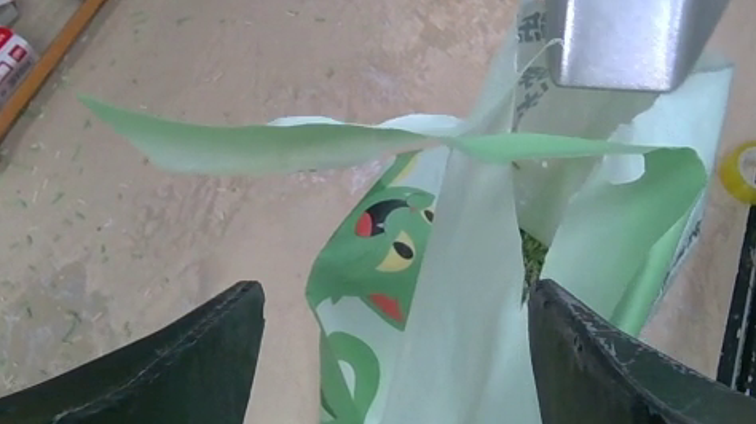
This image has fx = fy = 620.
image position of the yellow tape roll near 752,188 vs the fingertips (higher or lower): Higher.
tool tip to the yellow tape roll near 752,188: 16.2 in.
